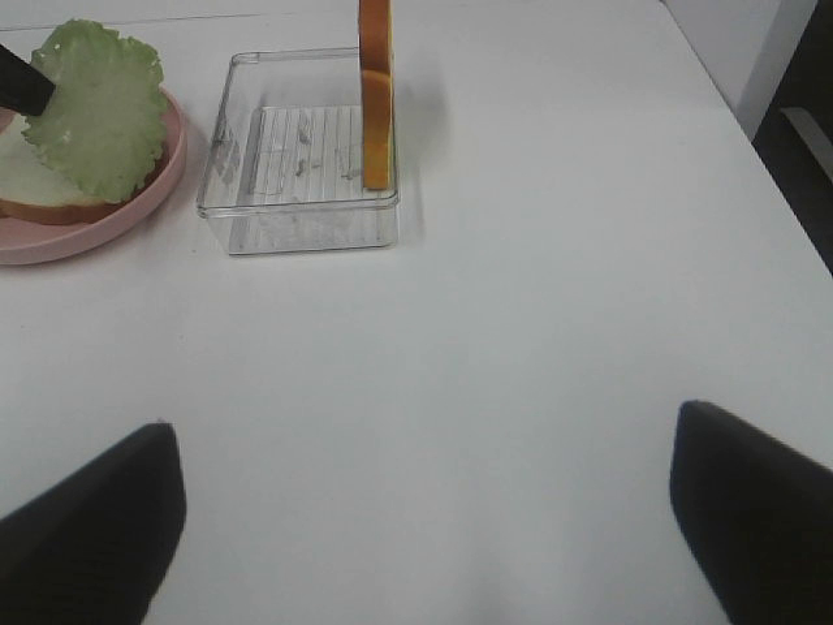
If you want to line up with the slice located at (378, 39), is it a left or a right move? left
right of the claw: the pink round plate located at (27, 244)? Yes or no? no
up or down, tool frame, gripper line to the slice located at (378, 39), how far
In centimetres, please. up by 7.2 centimetres
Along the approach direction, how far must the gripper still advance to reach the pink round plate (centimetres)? 31.8 centimetres
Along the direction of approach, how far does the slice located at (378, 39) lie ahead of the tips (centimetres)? 33.6 centimetres
